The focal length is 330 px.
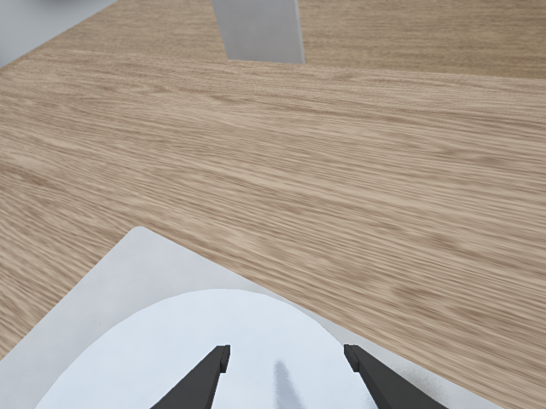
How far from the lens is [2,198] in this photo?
1.429 feet

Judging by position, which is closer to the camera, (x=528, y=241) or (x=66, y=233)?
(x=528, y=241)

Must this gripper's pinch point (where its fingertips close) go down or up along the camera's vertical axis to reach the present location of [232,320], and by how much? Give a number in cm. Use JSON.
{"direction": "down", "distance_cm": 2.1}

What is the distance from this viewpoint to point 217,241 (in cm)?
32.0

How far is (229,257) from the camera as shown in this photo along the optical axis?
0.305 metres

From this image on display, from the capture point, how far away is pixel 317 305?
10.22 inches

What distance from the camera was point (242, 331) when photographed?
0.242m

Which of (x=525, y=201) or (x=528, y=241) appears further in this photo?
(x=525, y=201)

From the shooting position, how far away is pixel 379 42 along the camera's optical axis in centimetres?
243.8

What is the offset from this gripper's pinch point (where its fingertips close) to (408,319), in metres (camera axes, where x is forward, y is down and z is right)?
(0.090, 0.018, 0.091)

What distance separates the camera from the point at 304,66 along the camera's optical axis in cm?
51.3

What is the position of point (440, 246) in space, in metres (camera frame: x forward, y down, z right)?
(0.272, 0.034, 0.137)

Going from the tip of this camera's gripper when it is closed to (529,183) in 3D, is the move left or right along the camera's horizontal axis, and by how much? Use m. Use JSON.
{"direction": "right", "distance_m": 0.220}

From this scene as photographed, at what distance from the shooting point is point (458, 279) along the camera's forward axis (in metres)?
0.252

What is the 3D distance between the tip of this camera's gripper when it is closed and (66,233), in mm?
322

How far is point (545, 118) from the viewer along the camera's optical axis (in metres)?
0.345

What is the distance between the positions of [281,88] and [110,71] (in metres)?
0.377

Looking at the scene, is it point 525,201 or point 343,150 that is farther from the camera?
point 343,150

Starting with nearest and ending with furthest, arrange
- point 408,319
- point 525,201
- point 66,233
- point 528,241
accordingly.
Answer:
point 408,319
point 528,241
point 525,201
point 66,233

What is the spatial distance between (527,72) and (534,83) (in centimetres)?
196.5

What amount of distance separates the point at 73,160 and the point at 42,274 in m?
0.188

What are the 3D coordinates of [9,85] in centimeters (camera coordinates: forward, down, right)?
(69.9, -24.9, -55.0)

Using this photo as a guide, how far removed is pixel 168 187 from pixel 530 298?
34.8 cm

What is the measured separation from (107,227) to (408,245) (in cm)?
30.4

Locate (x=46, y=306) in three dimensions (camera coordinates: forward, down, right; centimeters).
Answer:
(30.8, 9.4, -20.9)

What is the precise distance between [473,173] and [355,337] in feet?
0.645

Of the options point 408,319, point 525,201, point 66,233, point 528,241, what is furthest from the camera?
point 66,233
